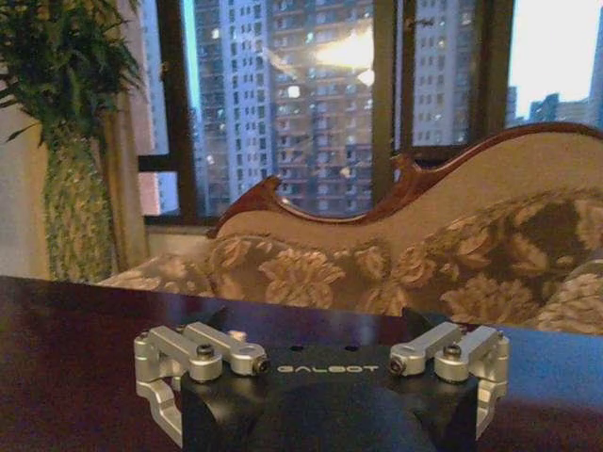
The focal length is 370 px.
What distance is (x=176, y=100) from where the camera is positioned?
2471mm

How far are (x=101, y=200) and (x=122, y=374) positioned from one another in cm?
173.6

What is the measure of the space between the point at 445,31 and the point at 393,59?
0.951 feet

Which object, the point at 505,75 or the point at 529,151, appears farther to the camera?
the point at 505,75

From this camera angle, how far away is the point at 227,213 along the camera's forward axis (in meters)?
1.660

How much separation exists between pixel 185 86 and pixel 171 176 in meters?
0.626

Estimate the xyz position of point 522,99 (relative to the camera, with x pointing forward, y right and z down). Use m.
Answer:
(1.929, 1.185, -0.678)

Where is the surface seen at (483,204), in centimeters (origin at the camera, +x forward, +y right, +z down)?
(130.6, 66.2, -8.1)

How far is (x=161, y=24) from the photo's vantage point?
237.4 cm

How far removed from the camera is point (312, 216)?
5.148 ft

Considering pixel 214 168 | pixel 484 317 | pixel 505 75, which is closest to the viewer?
pixel 484 317

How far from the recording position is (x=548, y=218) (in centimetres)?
107.2

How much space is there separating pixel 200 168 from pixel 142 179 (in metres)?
0.484

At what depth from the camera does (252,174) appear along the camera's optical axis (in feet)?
8.079

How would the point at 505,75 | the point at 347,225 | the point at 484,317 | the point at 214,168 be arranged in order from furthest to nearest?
the point at 214,168 > the point at 505,75 > the point at 347,225 > the point at 484,317

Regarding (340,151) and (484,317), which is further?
(340,151)

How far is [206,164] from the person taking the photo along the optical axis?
2533 millimetres

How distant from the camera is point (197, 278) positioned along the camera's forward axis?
1360 millimetres

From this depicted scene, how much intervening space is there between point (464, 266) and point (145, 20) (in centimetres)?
247.0

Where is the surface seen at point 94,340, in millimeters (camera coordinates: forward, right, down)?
(339, -189, 105)

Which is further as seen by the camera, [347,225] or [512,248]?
[347,225]

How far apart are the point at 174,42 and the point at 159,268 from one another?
1.762m

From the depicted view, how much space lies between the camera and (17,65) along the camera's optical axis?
1.505 m
